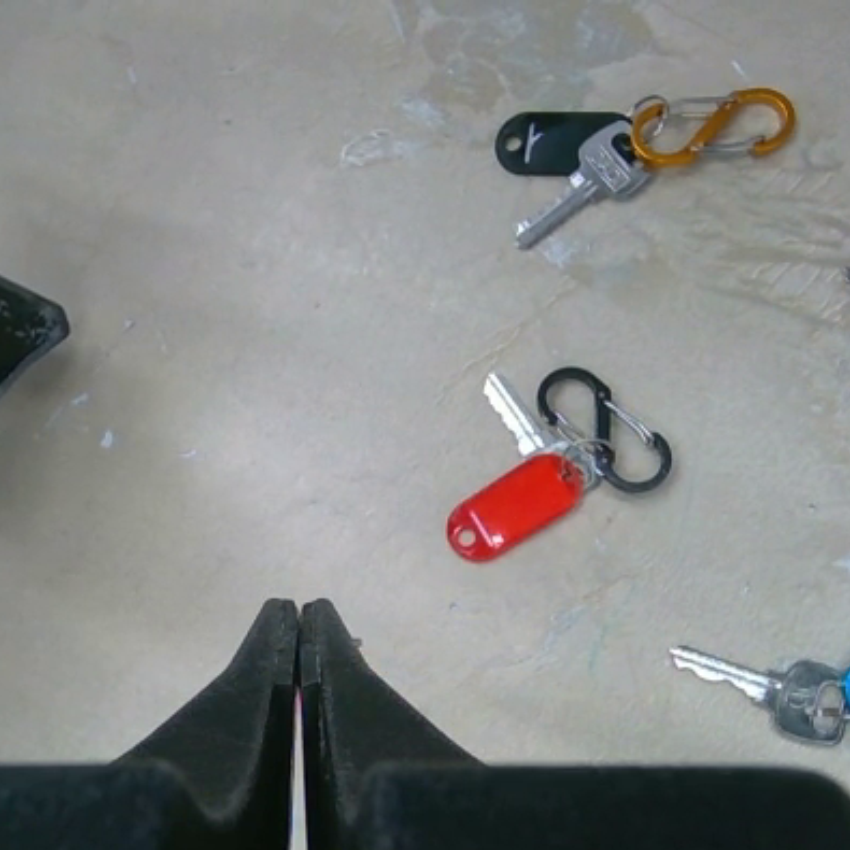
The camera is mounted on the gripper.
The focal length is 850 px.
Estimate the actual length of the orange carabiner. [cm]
5.2 centimeters
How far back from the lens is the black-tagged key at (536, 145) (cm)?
29.9 centimeters
